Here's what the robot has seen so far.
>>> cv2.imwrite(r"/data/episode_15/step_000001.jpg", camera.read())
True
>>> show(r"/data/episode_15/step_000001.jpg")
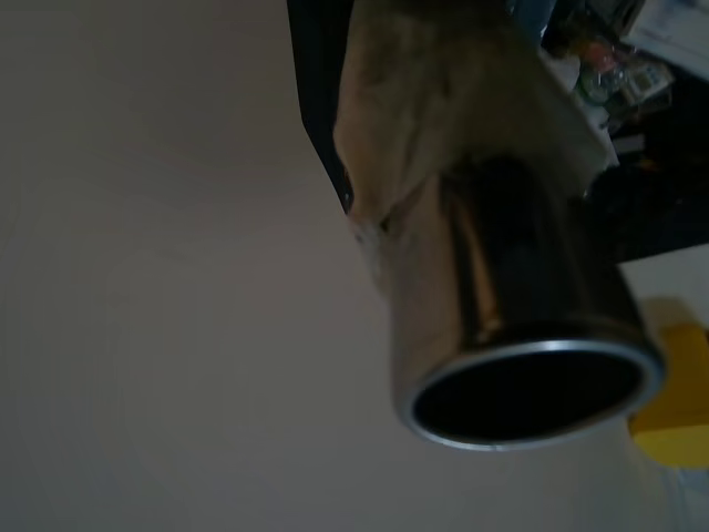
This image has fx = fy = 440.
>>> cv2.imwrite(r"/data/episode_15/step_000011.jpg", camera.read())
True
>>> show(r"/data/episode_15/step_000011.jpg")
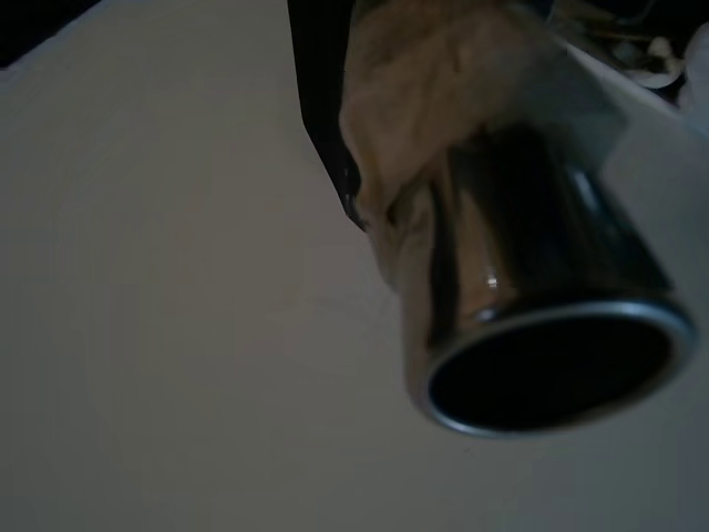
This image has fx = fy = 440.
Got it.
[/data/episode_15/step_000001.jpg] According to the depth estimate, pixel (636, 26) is 20.6 inches from the camera.
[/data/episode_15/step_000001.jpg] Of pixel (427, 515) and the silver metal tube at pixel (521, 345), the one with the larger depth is pixel (427, 515).
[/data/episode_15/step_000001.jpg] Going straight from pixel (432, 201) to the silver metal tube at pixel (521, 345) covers 0.8 inches.
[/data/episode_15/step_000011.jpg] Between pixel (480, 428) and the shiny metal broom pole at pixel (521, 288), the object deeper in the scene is pixel (480, 428).
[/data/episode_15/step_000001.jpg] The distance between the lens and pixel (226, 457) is 8.2 inches.
